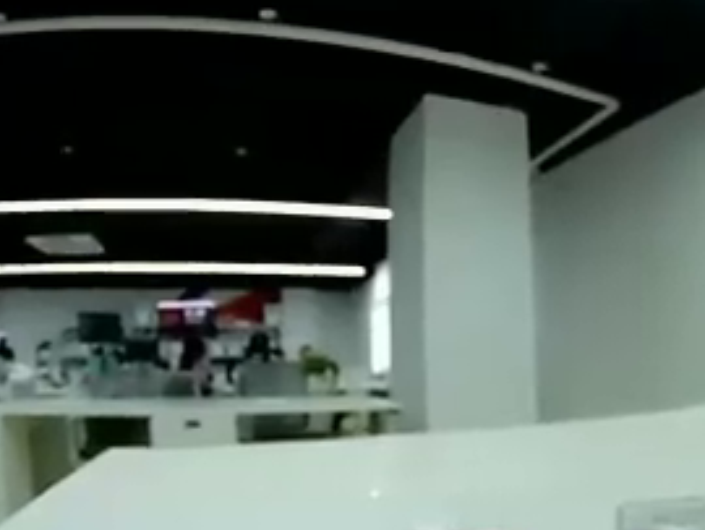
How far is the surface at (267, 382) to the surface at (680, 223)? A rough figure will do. 3.0 metres
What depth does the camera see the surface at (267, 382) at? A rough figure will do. 3.9 metres
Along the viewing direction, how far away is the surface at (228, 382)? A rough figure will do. 4.2 metres
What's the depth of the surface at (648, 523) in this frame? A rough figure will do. 0.4 metres
